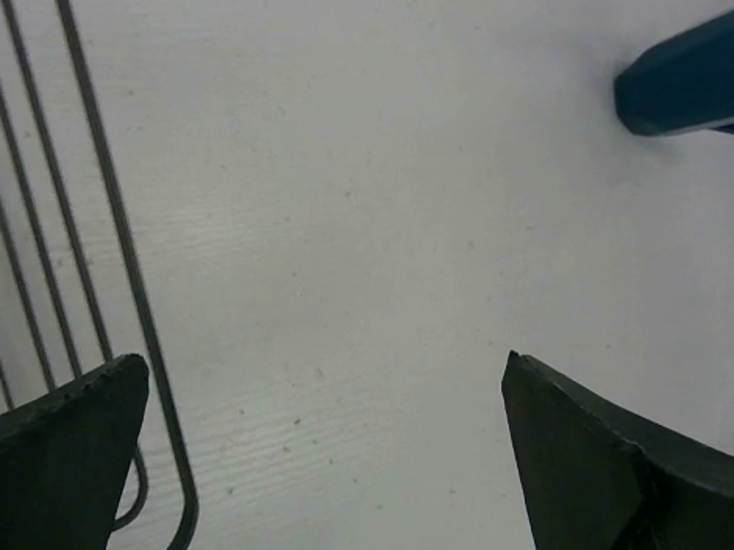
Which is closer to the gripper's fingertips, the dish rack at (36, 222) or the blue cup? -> The dish rack
